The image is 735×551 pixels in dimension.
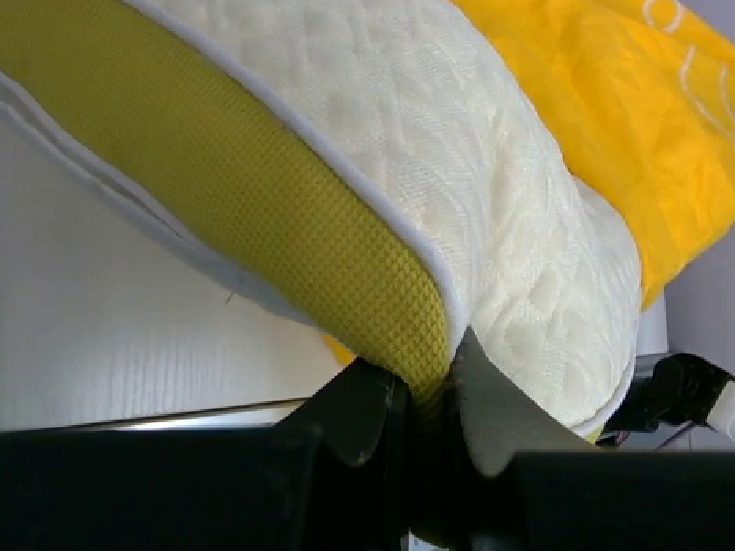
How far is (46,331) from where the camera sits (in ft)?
1.038

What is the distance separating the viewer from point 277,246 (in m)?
0.115

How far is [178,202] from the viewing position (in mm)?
122

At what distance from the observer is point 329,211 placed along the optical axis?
11.4 cm

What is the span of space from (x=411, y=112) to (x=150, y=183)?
0.057 m

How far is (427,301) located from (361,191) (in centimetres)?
2.4

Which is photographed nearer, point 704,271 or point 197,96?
point 197,96

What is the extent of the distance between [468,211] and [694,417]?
0.584 meters

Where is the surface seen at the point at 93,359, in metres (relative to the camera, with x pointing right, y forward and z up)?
(-0.140, 0.331, -0.043)

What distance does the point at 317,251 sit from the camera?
112 mm

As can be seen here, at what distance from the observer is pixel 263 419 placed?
0.399 metres

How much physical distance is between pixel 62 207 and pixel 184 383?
4.59 inches

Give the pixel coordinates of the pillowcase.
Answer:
(603, 73)

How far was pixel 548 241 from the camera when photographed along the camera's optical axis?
18.1 centimetres

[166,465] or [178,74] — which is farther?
[178,74]

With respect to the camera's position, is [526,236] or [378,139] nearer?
[378,139]

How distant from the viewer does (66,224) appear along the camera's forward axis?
0.326 meters

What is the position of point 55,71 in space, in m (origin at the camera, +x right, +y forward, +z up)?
(-0.064, 0.129, 0.042)
